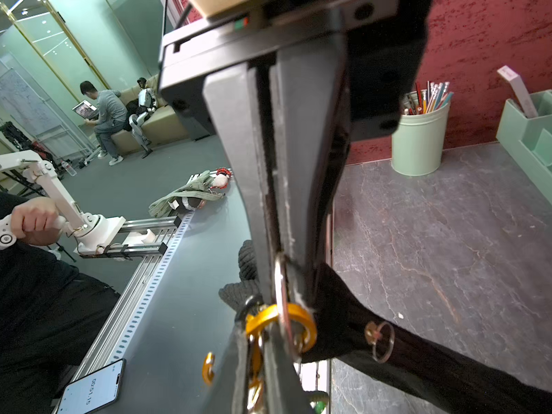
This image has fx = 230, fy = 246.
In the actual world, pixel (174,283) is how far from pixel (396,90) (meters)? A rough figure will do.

Somewhere around 0.66 meters.

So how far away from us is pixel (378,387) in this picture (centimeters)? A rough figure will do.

Around 37 centimeters.

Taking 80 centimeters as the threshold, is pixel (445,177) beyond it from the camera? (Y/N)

N

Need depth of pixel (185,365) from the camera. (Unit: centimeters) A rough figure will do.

Roughly 47 centimeters.

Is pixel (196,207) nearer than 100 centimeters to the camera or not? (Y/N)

Y

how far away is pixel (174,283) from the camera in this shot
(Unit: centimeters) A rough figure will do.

Estimated at 62 centimeters.

